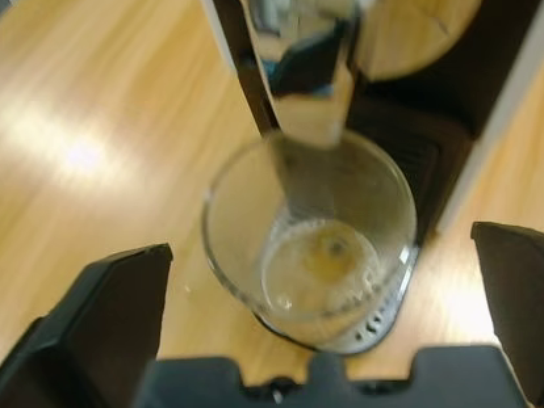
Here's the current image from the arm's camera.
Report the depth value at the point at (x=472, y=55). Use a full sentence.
Seen from the camera, the point at (x=472, y=55) lies at a depth of 10.4 centimeters.
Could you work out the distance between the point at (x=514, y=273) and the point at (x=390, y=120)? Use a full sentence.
As the crow flies, the point at (x=514, y=273) to the point at (x=390, y=120) is 6.4 centimeters.
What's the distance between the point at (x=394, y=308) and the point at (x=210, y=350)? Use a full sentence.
The straight-line distance between the point at (x=394, y=308) and the point at (x=210, y=350) is 10.9 centimeters.
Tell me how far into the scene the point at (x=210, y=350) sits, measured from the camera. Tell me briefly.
The depth of the point at (x=210, y=350) is 22.3 centimeters.
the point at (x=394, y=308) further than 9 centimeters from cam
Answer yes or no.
Yes.
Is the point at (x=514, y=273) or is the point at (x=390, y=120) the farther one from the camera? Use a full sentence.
When the point at (x=514, y=273) and the point at (x=390, y=120) are compared by camera distance, the farther is the point at (x=390, y=120).
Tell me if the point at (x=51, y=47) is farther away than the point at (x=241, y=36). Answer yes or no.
Yes.
